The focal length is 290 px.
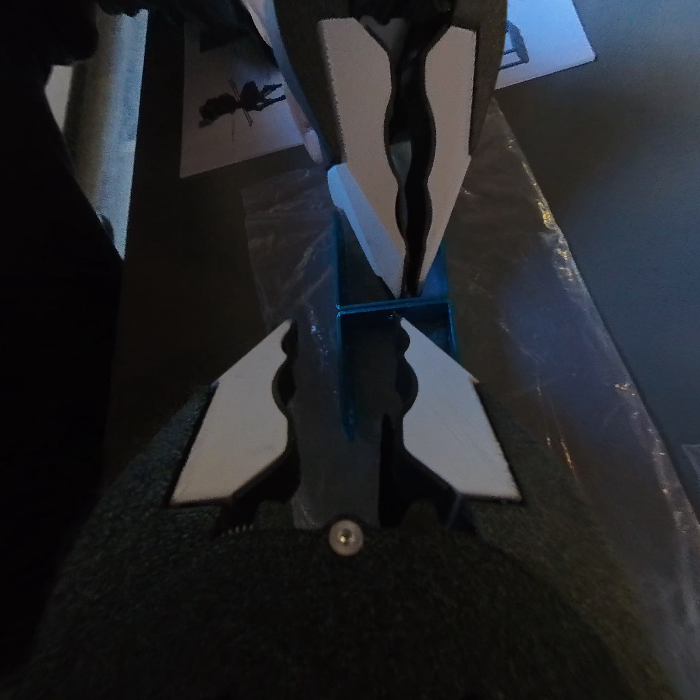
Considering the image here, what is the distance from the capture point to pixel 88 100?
1.544 meters

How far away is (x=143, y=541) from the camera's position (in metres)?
0.055

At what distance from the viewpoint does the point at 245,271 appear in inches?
7.76

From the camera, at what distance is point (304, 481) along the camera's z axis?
0.158 metres

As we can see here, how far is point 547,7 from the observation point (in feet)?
0.632

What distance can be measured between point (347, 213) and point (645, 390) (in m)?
0.159

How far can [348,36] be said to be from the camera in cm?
9.9

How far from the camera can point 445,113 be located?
0.118 meters

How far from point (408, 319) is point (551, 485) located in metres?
0.106

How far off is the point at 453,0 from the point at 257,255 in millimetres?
150

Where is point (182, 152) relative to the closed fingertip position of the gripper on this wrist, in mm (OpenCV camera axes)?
(-133, -143, 82)

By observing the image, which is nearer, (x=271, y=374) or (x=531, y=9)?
(x=271, y=374)

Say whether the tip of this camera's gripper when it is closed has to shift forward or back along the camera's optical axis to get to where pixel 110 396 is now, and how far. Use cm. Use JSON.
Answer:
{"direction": "forward", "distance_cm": 4.5}

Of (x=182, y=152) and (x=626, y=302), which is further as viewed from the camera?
(x=182, y=152)

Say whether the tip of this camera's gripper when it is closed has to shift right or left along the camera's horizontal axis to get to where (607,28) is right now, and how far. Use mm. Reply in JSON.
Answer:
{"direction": "right", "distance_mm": 159}

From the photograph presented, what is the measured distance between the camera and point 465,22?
11.1 centimetres

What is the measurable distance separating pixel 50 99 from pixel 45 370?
6.986ft

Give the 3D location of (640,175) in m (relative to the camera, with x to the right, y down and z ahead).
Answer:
(0.156, -0.094, 0.157)

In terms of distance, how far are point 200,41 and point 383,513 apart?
0.401 m

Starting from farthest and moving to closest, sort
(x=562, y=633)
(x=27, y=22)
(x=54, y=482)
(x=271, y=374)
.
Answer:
1. (x=27, y=22)
2. (x=54, y=482)
3. (x=271, y=374)
4. (x=562, y=633)

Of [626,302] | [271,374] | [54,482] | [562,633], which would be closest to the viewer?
[562,633]

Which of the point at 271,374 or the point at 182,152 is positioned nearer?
the point at 271,374

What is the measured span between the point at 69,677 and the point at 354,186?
138 mm

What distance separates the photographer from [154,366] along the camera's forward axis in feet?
0.640

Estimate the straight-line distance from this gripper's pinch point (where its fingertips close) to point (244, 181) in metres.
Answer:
0.146

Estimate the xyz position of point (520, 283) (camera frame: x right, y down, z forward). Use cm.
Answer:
(9.2, -3.6, 15.8)

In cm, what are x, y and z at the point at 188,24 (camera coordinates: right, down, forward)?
(-14.8, -29.8, 26.9)
